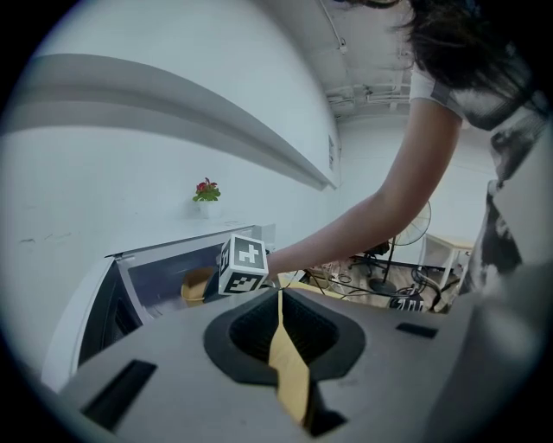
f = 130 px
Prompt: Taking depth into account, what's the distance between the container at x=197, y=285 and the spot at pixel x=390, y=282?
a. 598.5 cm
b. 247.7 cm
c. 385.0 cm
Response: b

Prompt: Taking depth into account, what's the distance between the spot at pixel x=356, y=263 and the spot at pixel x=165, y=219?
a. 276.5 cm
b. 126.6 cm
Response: a

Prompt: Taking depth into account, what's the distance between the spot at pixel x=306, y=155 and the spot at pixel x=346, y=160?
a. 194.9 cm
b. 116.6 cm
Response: a

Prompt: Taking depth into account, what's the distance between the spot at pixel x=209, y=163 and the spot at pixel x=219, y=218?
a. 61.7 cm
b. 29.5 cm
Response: b

